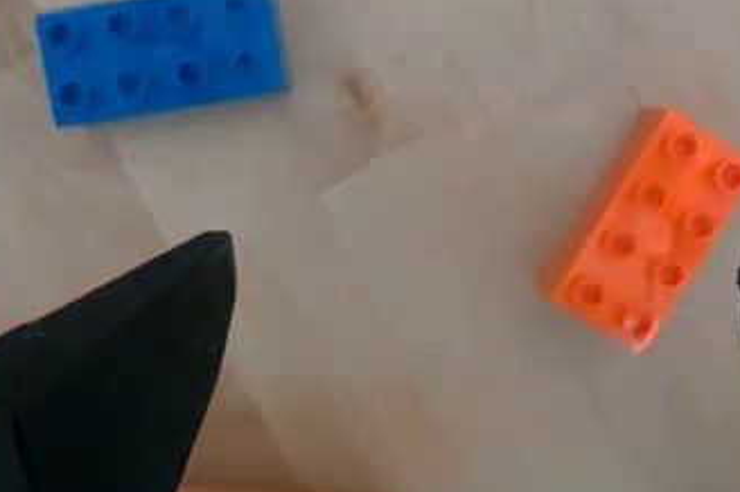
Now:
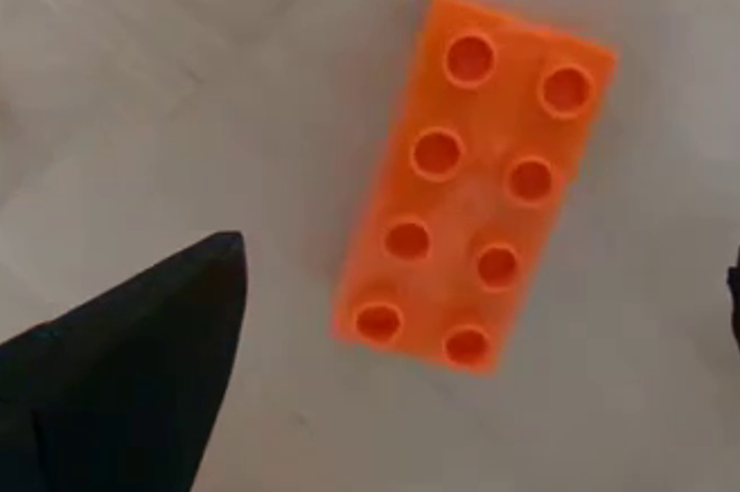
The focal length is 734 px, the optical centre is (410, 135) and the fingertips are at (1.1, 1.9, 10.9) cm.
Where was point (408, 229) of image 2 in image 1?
[625, 238]
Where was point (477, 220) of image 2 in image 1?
[666, 241]
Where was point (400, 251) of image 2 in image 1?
[616, 251]
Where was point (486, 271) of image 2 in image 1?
[663, 275]
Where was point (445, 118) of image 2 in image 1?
[662, 176]
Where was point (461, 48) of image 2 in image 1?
[679, 138]
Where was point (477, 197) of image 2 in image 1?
[669, 228]
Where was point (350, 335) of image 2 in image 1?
[572, 301]
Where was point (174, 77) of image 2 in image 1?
[482, 120]
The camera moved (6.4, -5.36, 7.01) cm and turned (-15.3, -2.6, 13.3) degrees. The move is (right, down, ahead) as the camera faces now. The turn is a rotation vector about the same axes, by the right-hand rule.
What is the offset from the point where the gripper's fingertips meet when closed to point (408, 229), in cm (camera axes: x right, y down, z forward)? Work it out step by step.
In image 1: (625, 238)
Lens distortion: small
Corrected for the turn = (625, 238) rotated by (15.3, 2.6, -13.3) degrees = (659, -15)
Parallax in x = 659 − 408 = 251 px
Pixels from centre = 659 − 410 = 249 px
Depth = (focal length × move right − pixels from centre × move ahead) / parallax = (734 × 6.4 − 249 × 7.01) / 251 = (4697.6 − 1745.49) / 251 = 2952.11 / 251 = 11.8 cm
Right of the camera = (x − centre x) × depth / focal length = (408 − 410) × 11.8 / 734 = 0.0 cm
Down from the camera = (y − centre y) × depth / focal length = (229 − 135) × 11.8 / 734 = 1.5 cm
From the fingertips = (right, down, depth) − fingertips = (0.0, 1.5, 11.8) − (1.1, 1.9, 10.9) = (-1.1, -0.4, 0.9) cm
Between the fingers? maybe
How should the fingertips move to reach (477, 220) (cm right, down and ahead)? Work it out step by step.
In image 1: (666, 241)
Lens distortion: small
Corrected for the turn = (666, 241) rotated by (15.3, 2.6, -13.3) degrees = (701, -22)
Parallax in y = -22 − 220 = -242 px
Pixels from centre = -22 − 135 = -157 px
Depth = (focal length × move down − pixels from centre × move ahead) / parallax = (734 × (-5.36) − (-157) × 7.01) / (-242) = (-3934.24 − (-1100.57)) / (-242) = -2833.67 / (-242) = 11.7 cm
Right of the camera = (x − centre x) × depth / focal length = (477 − 410) × 11.7 / 734 = 1.1 cm
Down from the camera = (y − centre y) × depth / focal length = (220 − 135) × 11.7 / 734 = 1.4 cm
From the fingertips = (right, down, depth) − fingertips = (1.1, 1.4, 11.7) − (1.1, 1.9, 10.9) = (0.0, -0.5, 0.8) cm
Between the fingers? maybe
